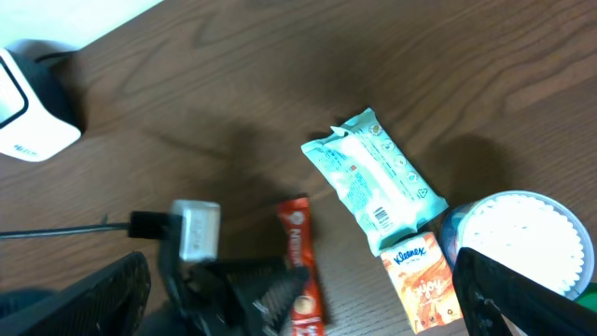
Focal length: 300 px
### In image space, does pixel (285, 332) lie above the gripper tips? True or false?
False.

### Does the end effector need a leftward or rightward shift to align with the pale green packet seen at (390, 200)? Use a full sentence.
Measured against the claw, the pale green packet seen at (390, 200) lies right.

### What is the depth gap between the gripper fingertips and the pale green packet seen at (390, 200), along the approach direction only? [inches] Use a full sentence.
In the pointing direction, the distance still to close between the jaws and the pale green packet seen at (390, 200) is 7.1 in.

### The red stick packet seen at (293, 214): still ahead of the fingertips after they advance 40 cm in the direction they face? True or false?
False

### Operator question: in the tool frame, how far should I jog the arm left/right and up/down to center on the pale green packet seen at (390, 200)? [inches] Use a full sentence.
To line the gripper up with the pale green packet seen at (390, 200) in its own frame, it should move 3.6 in to the right and 3.1 in down.

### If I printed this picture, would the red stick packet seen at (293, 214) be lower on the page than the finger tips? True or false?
False.

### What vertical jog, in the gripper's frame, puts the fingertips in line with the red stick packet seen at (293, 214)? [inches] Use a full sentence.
The up/down move of the end effector in its own frame that lines it up with the red stick packet seen at (293, 214) is 4.4 in down.

